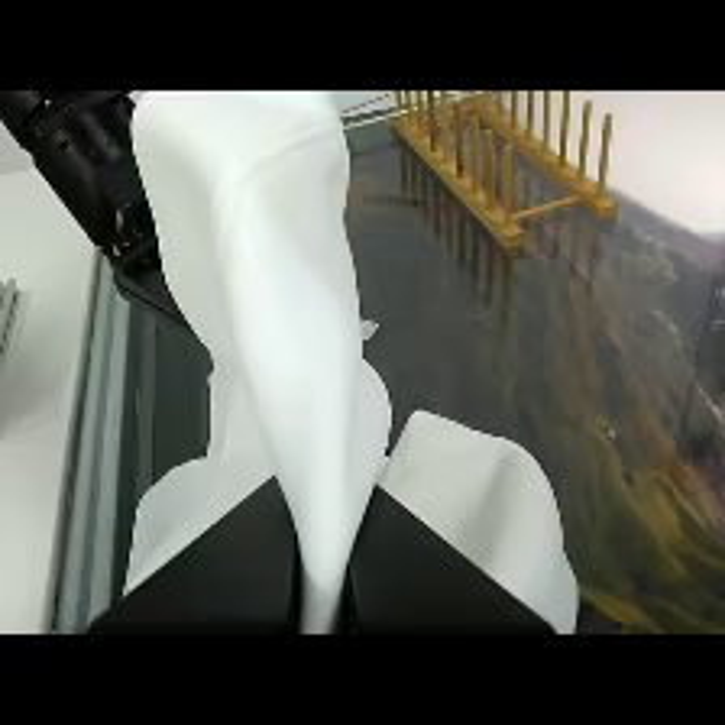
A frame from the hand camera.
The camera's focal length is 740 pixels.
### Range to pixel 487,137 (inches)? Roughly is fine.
37 inches.

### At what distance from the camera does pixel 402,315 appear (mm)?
729 millimeters.

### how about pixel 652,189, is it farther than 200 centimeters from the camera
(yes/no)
No.

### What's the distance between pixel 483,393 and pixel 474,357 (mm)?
49 millimeters.

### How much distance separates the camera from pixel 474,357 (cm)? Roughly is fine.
67 centimeters.

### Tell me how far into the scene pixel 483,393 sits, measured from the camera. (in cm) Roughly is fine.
63 centimeters.

